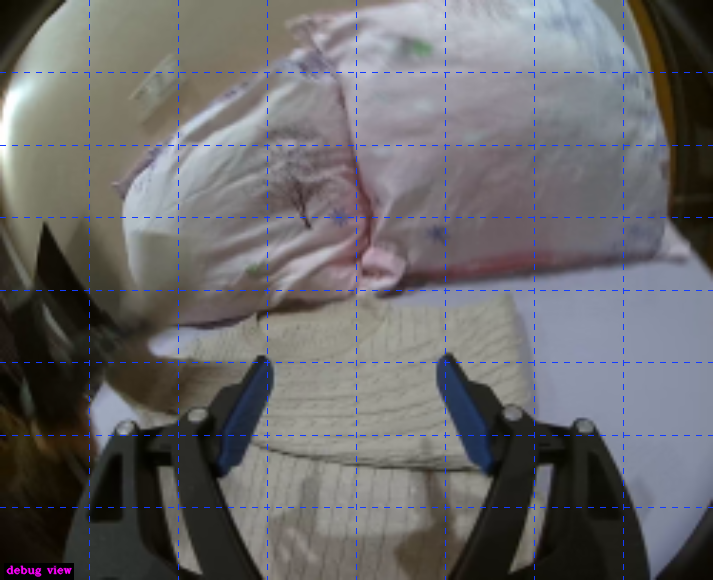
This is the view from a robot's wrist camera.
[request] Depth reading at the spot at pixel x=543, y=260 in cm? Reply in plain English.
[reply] Estimated at 25.3 centimeters.
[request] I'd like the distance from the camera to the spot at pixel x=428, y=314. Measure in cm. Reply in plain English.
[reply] Estimated at 27.1 centimeters.
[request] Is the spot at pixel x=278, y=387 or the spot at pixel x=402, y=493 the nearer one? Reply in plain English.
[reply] The spot at pixel x=402, y=493 is the nearer one.
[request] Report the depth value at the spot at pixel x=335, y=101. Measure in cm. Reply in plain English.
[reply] 26.9 centimeters, roughly.
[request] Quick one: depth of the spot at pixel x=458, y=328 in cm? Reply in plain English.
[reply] That's 24.1 centimeters.
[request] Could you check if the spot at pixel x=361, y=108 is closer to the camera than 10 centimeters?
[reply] No
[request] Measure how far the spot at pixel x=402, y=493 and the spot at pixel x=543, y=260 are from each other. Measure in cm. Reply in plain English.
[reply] Around 27.0 centimeters, point to point.
